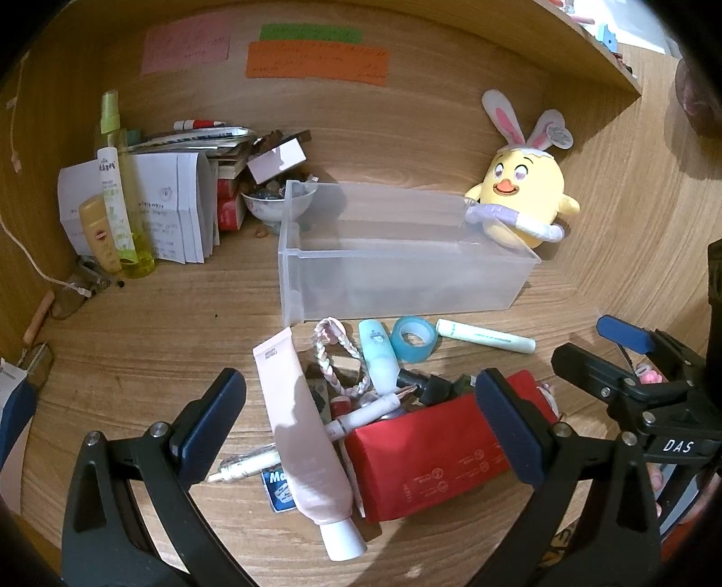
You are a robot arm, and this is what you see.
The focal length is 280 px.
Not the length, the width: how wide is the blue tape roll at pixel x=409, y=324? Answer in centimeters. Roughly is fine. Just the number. 4
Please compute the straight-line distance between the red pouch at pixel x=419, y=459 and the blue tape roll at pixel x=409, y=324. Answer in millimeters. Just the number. 130
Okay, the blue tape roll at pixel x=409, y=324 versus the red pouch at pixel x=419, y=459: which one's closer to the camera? red pouch
